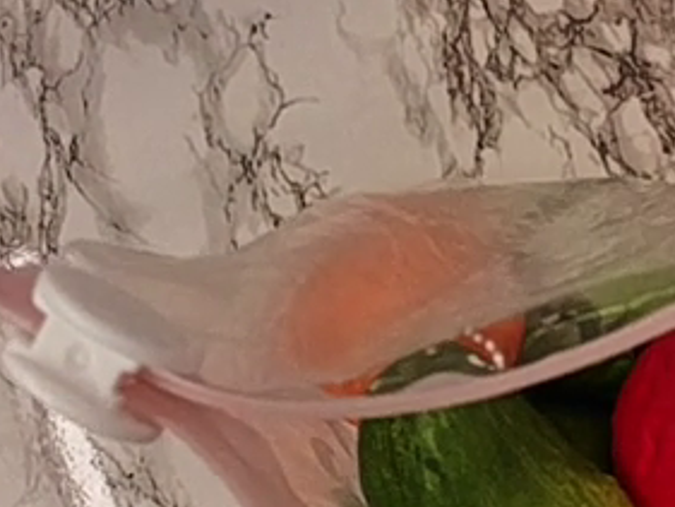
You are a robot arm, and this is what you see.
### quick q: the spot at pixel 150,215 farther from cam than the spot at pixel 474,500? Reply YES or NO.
YES

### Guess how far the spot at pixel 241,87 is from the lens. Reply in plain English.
41.2 cm, roughly.

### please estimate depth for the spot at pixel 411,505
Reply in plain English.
I'd estimate 22.2 cm.

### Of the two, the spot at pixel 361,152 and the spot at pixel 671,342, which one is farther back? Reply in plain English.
It's the spot at pixel 361,152.

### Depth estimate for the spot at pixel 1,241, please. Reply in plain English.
It's roughly 40.0 cm from the lens.

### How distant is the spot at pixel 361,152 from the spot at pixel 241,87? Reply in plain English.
Somewhere around 7.1 cm.

